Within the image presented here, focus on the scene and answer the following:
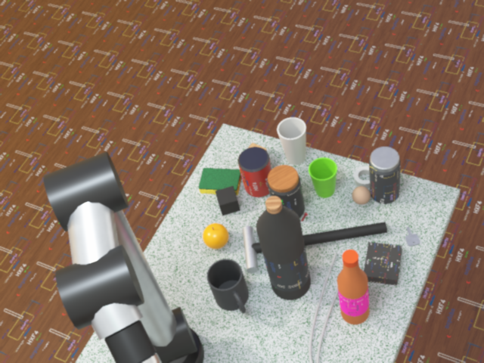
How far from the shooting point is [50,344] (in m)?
2.723

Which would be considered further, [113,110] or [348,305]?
[113,110]

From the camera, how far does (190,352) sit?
1.495m

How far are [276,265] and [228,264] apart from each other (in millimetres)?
145

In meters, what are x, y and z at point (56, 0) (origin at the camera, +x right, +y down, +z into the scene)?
(-0.967, -0.943, 3.910)

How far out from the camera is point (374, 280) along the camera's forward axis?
5.291ft

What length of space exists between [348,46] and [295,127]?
1675 mm

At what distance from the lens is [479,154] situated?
291.4 cm

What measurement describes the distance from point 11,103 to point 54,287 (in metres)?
1.064

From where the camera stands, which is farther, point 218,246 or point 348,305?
point 218,246

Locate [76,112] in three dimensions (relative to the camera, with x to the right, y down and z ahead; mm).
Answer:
(-748, -313, 3401)

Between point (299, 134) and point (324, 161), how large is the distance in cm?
11.4

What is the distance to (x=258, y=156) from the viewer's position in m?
1.736

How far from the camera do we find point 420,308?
2576 millimetres

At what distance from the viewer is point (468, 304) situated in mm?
2558

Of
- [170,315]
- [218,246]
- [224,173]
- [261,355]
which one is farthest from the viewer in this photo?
[224,173]

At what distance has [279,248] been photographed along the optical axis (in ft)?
4.771
